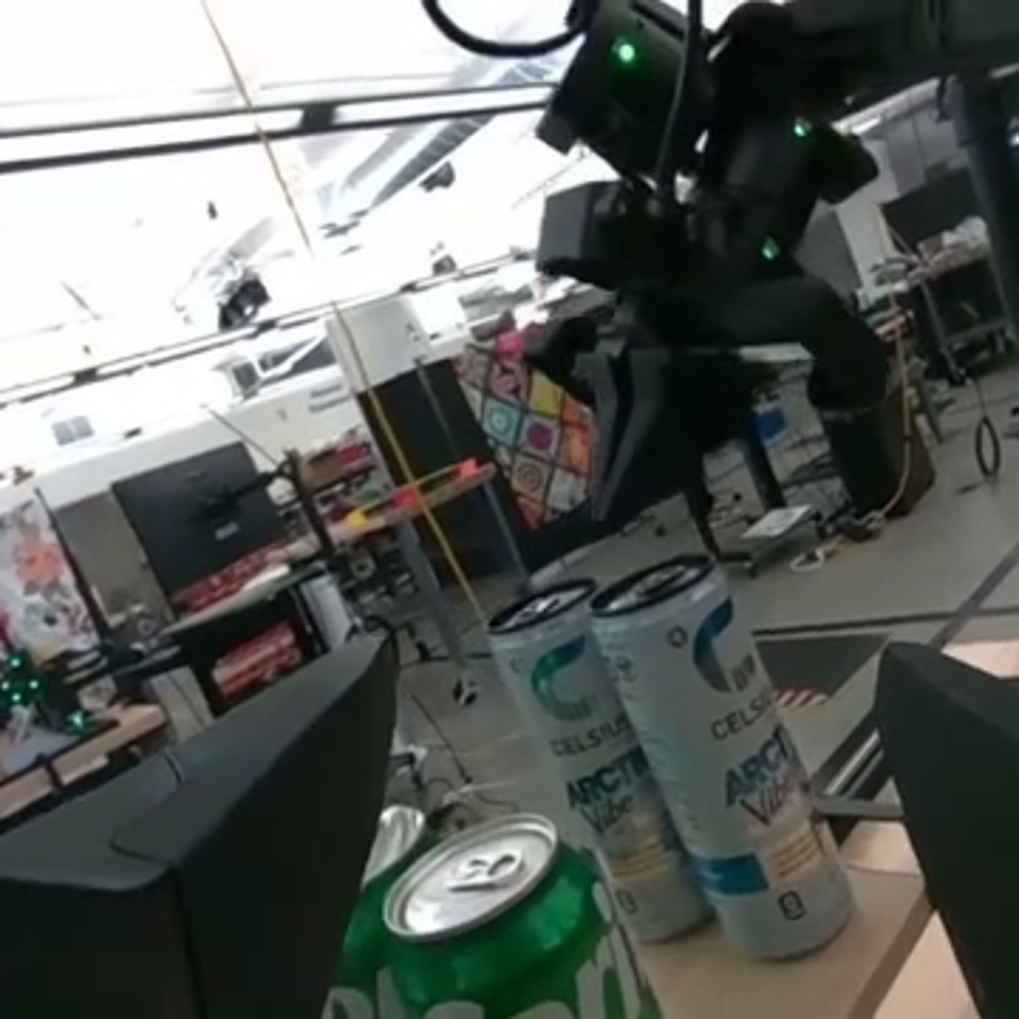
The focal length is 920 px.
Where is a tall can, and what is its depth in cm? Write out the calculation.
Pixel: (703, 765)
Opposite edges: (646, 570), (808, 953)
Size in pixels = √((808 - 646)² + (953 - 570)²) = 416 px
True size ≈ 15.7 cm
Distance from the camera = focal length × true size / size in pixels = 920 × 15.7 / 416 = 34.7 cm
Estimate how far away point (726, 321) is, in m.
0.345
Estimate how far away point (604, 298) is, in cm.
40.5
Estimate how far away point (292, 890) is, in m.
0.075
